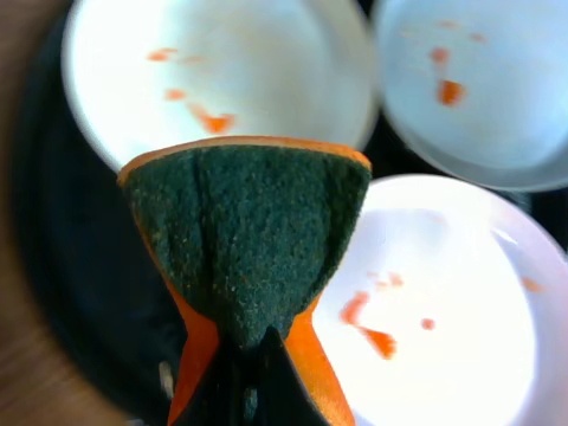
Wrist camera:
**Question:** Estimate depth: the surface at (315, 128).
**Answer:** 258 mm

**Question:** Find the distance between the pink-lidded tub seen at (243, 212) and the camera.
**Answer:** not found

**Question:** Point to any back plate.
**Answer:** (217, 71)

